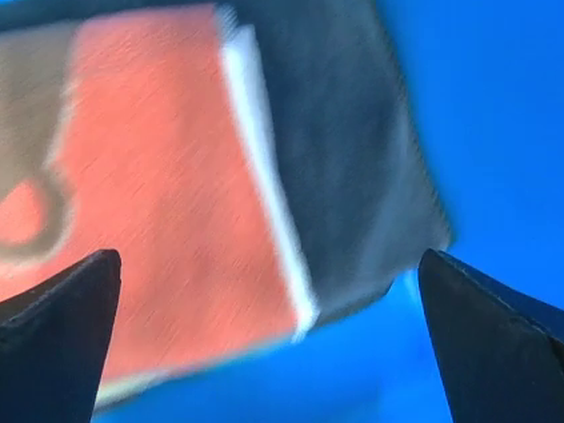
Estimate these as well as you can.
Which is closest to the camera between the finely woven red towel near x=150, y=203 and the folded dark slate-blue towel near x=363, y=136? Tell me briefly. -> The finely woven red towel is closer to the camera.
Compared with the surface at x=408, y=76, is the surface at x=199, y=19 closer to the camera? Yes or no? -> Yes
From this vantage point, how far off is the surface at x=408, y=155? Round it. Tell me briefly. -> Approximately 24 centimeters.
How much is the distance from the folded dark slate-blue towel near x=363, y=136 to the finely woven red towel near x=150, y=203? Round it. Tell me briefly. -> About 10 centimeters, straight-line.
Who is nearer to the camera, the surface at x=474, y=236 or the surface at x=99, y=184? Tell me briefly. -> That would be the surface at x=99, y=184.
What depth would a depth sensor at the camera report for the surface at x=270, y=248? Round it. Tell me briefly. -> I'd say 19 centimeters.
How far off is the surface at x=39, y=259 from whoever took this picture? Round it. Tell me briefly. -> Its depth is about 18 centimeters.
